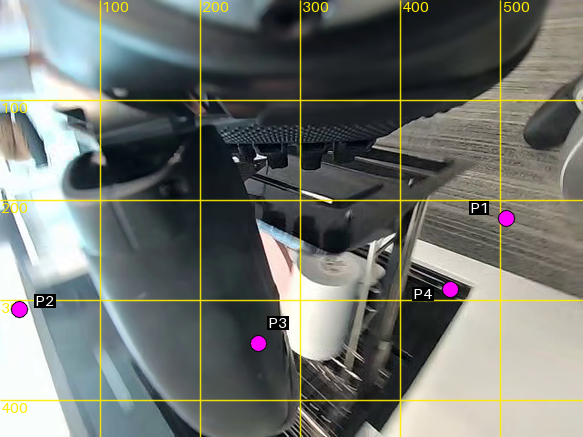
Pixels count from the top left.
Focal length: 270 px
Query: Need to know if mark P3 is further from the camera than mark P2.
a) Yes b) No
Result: b)
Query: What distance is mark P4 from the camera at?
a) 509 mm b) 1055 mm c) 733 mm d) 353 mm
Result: a)
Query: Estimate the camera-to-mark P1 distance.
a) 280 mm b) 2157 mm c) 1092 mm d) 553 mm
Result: d)
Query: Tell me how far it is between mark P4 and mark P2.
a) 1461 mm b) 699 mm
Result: b)
